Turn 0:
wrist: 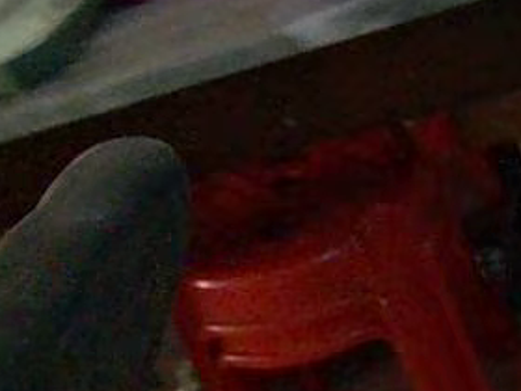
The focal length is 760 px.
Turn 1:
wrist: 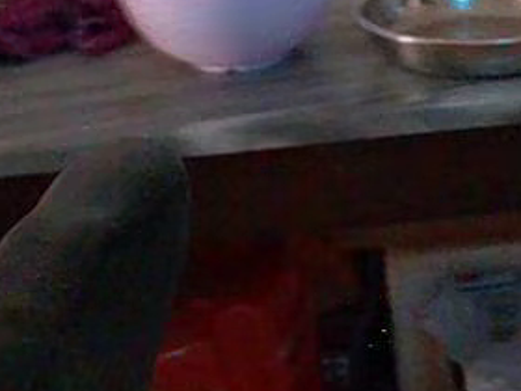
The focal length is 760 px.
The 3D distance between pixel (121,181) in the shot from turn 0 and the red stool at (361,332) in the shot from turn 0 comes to 63.7 cm.
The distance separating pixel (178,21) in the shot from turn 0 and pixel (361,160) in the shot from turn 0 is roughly 31.4 cm.
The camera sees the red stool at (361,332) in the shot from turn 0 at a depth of 70.2 cm.
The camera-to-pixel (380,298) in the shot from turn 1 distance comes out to 106.0 cm.
